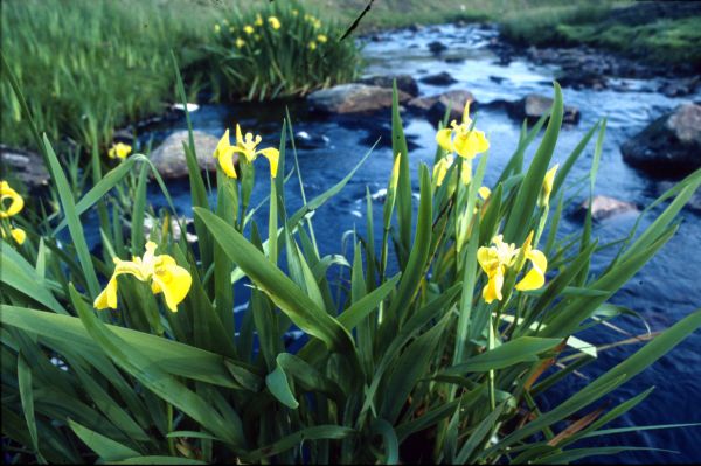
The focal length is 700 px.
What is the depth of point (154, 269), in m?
0.72
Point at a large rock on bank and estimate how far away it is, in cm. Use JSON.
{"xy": [353, 98], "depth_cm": 393.4}
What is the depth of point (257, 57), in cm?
406.6
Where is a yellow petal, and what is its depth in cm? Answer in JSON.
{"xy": [172, 284], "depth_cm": 71.1}
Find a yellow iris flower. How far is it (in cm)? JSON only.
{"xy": [152, 273], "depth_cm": 71.9}
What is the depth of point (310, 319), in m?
0.78
